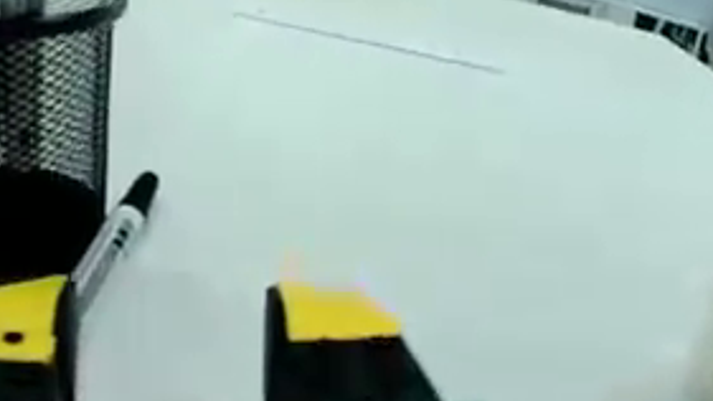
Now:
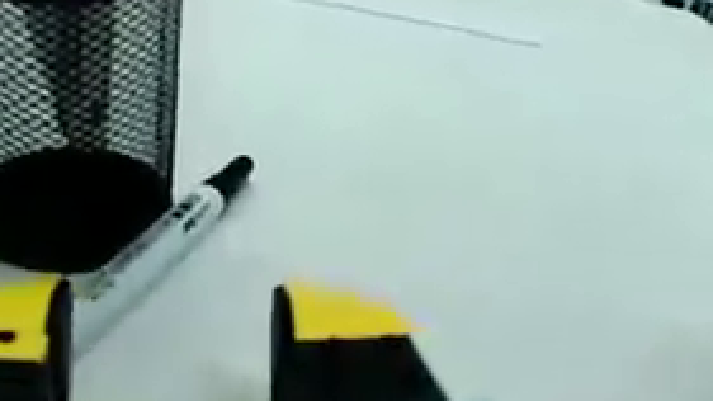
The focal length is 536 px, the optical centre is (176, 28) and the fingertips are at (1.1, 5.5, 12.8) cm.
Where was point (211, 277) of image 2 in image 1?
[142, 294]
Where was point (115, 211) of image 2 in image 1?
[50, 227]
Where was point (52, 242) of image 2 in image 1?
out of view
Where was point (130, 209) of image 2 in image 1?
[66, 225]
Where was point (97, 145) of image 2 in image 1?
[33, 165]
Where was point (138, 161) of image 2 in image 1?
[73, 179]
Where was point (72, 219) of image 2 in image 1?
[8, 235]
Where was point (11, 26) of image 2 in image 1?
out of view
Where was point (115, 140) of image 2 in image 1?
[50, 160]
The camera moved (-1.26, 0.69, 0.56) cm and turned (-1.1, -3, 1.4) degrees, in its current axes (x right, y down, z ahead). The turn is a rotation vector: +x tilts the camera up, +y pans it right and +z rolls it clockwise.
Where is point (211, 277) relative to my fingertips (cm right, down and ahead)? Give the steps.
In image 1: (142, 294)
Lens distortion: too large to triangulate
Estimated depth ≈ 16.3 cm
Right of the camera ≈ 1.2 cm
Down from the camera ≈ 8.2 cm
Offset = (right, down, depth) − fingertips = (1.2, 8.2, 16.3) − (1.1, 5.5, 12.8) = (0.1, 2.7, 3.5) cm
Would closing now pinch that exact spot? no
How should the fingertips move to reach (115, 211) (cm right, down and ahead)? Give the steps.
In image 1: (50, 227)
Lens distortion: too large to triangulate
Estimated depth ≈ 16.3 cm
Right of the camera ≈ -1.9 cm
Down from the camera ≈ 5.9 cm
Offset = (right, down, depth) − fingertips = (-1.9, 5.9, 16.3) − (1.1, 5.5, 12.8) = (-3.0, 0.4, 3.5) cm
Would closing now pinch that exact spot? no
